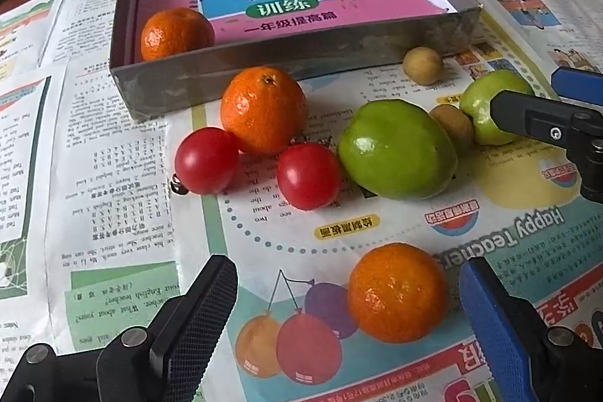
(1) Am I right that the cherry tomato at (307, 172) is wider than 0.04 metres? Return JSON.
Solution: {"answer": false}
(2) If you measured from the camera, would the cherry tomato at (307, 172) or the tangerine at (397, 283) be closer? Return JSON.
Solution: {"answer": "tangerine"}
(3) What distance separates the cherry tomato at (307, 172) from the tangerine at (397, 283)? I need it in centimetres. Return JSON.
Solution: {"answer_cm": 6}
